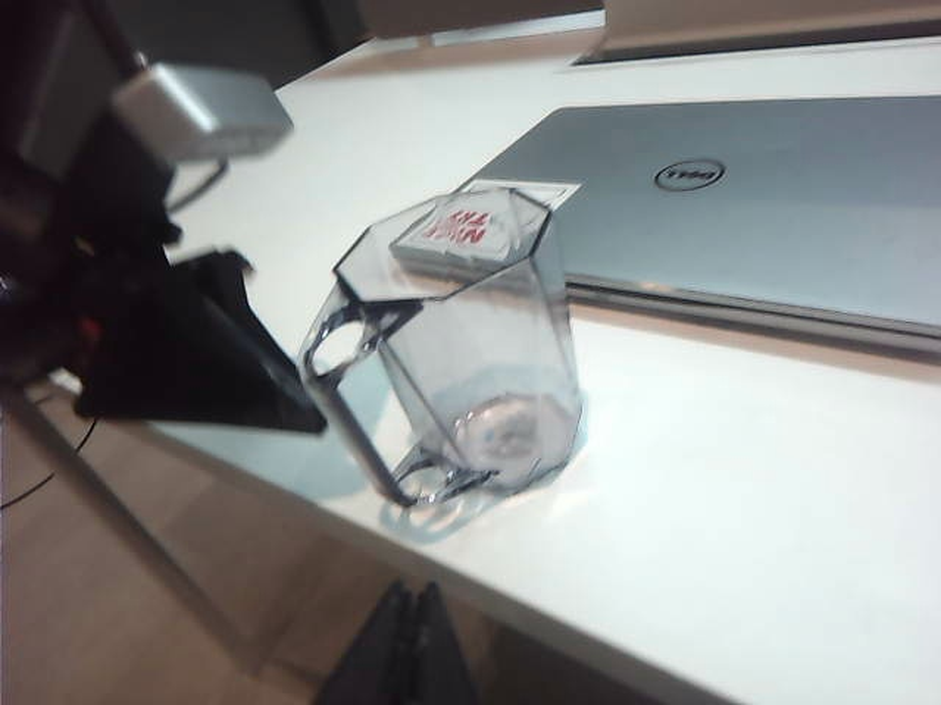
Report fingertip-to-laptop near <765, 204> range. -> 323 mm
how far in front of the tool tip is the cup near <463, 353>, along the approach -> 129 mm
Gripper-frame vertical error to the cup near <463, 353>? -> down 37 mm
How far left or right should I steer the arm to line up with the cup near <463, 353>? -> right 1 mm
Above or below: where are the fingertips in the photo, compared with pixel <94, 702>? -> above
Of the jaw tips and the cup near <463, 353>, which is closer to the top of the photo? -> the cup near <463, 353>
